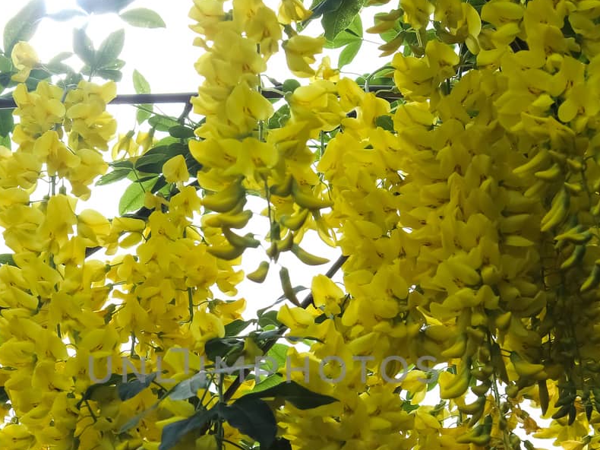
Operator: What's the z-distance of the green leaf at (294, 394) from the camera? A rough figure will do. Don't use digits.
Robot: sixty-two centimetres
